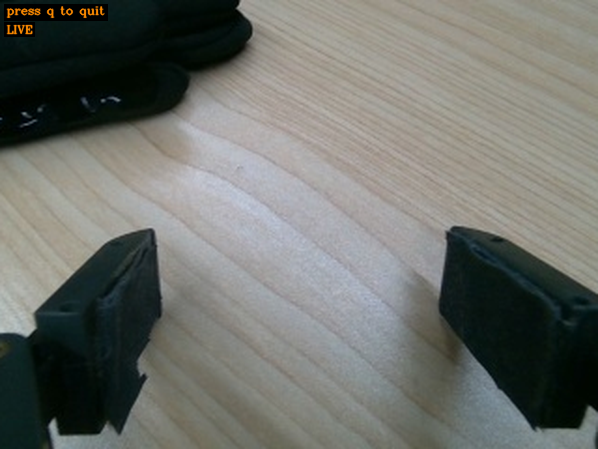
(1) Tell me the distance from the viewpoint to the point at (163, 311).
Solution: 4.0 inches or so.
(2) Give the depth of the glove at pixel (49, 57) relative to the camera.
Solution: 4.5 inches.
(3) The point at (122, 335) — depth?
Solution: Estimated at 2.6 inches.
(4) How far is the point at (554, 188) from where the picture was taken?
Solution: About 5.1 inches from the camera.
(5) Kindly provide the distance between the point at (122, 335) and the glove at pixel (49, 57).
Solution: It comes to 3.7 inches.
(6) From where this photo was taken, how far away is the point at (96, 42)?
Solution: Around 4.6 inches.
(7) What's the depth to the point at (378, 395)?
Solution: Approximately 3.8 inches.
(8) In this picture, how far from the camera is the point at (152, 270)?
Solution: I'd estimate 3.3 inches.
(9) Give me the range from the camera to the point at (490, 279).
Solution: Maybe 3.0 inches.
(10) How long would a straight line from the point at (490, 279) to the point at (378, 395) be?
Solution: About 1.6 inches.
